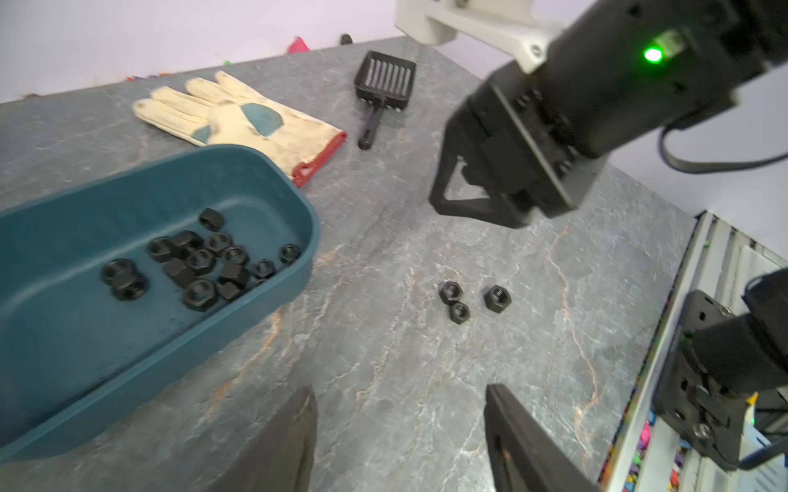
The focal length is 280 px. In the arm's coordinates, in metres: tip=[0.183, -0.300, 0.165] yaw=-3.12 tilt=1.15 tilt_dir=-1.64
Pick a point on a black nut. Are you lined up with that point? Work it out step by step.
Black nut: at (496, 298)
Where the gripper would land, going straight down: (361, 442)
Error right in the picture ≈ 0.138 m
Error up in the picture ≈ 0.123 m
Picture right, in the arm's axes = (cos(yaw), sin(yaw)) = (cos(-3.12), sin(-3.12)) = (-1.000, -0.022)
Picture up, in the arm's axes = (-sin(yaw), cos(yaw)) = (0.022, -1.000)
Move = error right * picture right + error up * picture up = 0.138 * (-1.000, -0.022) + 0.123 * (0.022, -1.000) = (-0.135, -0.126) m
Goal = tip + move = (0.183, -0.300) + (-0.135, -0.126) = (0.048, -0.426) m
Length of the move = sqrt((-0.135)^2 + (-0.126)^2) = 0.185 m
Lined up (within 0.02 m)? 0.185 >= 0.02, so no
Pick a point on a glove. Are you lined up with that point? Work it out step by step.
Glove: at (225, 113)
Where the gripper would land, going straight down: (361, 442)
Error right in the picture ≈ -0.206 m
Error up in the picture ≈ 0.334 m
Picture right, in the arm's axes = (cos(yaw), sin(yaw)) = (cos(-3.12), sin(-3.12)) = (-1.000, -0.022)
Picture up, in the arm's axes = (-sin(yaw), cos(yaw)) = (0.022, -1.000)
Move = error right * picture right + error up * picture up = -0.206 * (-1.000, -0.022) + 0.334 * (0.022, -1.000) = (0.213, -0.329) m
Goal = tip + move = (0.183, -0.300) + (0.213, -0.329) = (0.396, -0.629) m
Length of the move = sqrt(0.213^2 + (-0.329)^2) = 0.392 m
Lined up (within 0.02 m)? 0.392 >= 0.02, so no
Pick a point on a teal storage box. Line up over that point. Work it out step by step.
Teal storage box: at (91, 352)
Where the gripper would land, going straight down: (361, 442)
Error right in the picture ≈ -0.212 m
Error up in the picture ≈ 0.052 m
Picture right, in the arm's axes = (cos(yaw), sin(yaw)) = (cos(-3.12), sin(-3.12)) = (-1.000, -0.022)
Picture up, in the arm's axes = (-sin(yaw), cos(yaw)) = (0.022, -1.000)
Move = error right * picture right + error up * picture up = -0.212 * (-1.000, -0.022) + 0.052 * (0.022, -1.000) = (0.213, -0.047) m
Goal = tip + move = (0.183, -0.300) + (0.213, -0.047) = (0.396, -0.347) m
Length of the move = sqrt(0.213^2 + (-0.047)^2) = 0.218 m
Lined up before moving (within 0.02 m)? 0.218 >= 0.02, so no
